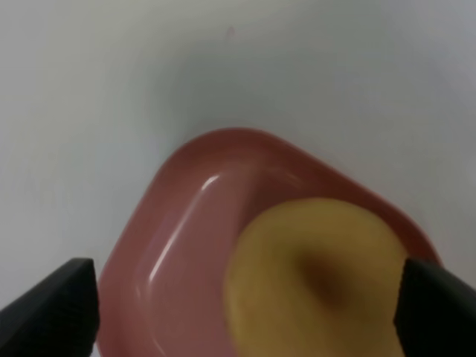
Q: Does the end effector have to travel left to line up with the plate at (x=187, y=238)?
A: Yes.
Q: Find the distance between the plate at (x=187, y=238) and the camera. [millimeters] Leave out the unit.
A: 223
